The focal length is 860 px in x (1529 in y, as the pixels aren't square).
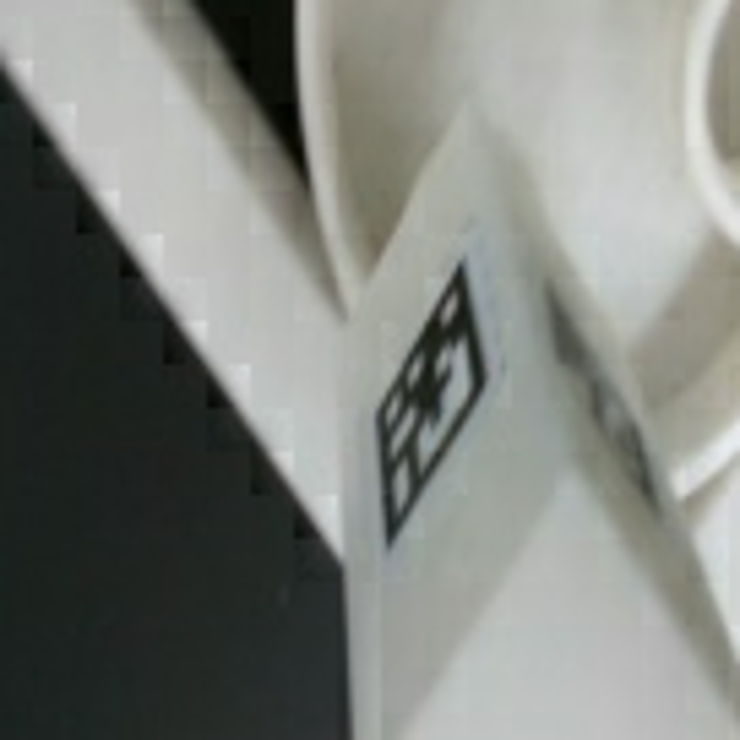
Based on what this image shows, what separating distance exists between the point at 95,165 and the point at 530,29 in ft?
0.273

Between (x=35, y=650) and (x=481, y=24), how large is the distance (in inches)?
5.22

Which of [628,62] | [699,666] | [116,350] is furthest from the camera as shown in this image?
[116,350]

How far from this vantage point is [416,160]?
175 millimetres

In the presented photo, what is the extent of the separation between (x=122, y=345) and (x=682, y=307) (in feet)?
0.398

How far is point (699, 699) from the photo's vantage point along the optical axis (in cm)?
9.1

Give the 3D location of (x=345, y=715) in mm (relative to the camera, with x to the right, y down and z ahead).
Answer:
(-6, 47, 206)

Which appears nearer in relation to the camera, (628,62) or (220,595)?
(628,62)

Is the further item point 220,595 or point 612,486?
point 220,595

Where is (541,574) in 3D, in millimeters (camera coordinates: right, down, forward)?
(18, 12, 91)

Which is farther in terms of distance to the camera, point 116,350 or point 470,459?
point 116,350

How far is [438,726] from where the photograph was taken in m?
0.095

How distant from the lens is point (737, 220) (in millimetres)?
150

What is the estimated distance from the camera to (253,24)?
181mm

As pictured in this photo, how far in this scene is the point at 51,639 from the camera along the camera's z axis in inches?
8.23

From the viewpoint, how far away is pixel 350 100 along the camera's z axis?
174mm

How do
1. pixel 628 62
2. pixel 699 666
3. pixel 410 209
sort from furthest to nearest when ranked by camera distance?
pixel 628 62 → pixel 410 209 → pixel 699 666

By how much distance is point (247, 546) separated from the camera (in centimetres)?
20.1

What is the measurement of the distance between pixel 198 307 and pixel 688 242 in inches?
3.84

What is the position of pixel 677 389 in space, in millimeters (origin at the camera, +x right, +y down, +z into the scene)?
(64, 2, 176)

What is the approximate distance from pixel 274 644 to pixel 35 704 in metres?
0.059

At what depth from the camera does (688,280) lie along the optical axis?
174mm

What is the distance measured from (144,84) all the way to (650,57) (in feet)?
0.315
